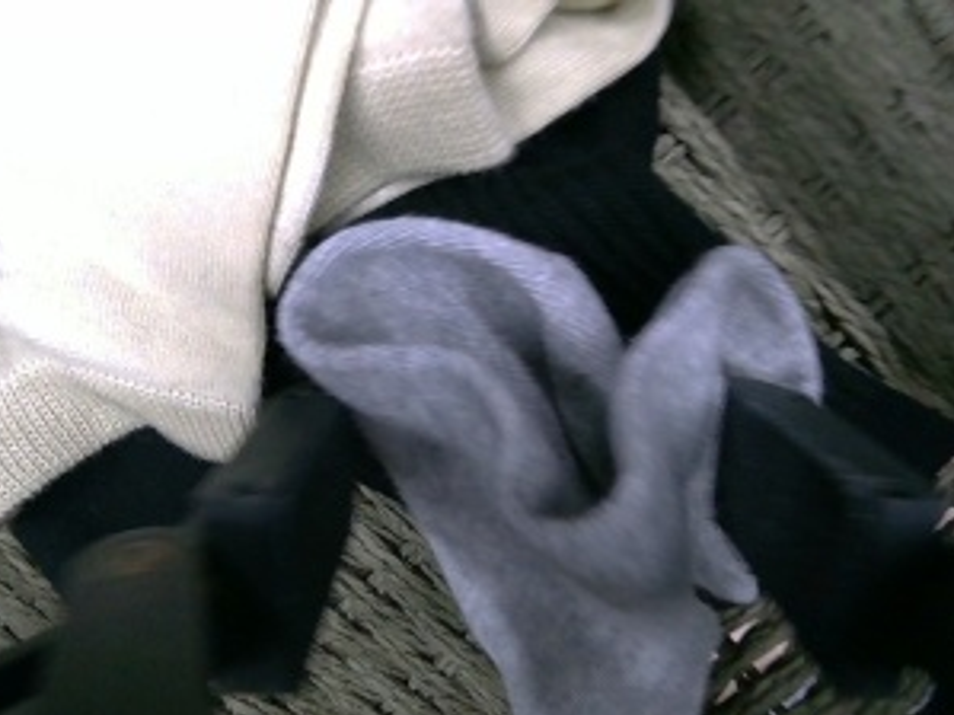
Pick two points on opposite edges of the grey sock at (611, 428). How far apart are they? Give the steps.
True size ≈ 5.5 cm
Edge pixels: (429, 540), (802, 311)
Size in pixels = √((802 - 429)² + (540 - 311)²) = 438 px
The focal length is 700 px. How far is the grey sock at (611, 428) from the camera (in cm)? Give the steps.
Distance from the camera = focal length × true size / size in pixels = 700 × 5.5 / 438 = 8.8 cm
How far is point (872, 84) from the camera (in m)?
0.13
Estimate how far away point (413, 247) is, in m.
0.08
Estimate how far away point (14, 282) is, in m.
0.10
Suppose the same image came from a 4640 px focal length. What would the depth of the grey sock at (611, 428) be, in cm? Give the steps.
Distance from the camera = focal length × true size / size in pixels = 4640 × 5.5 / 438 = 58.3 cm
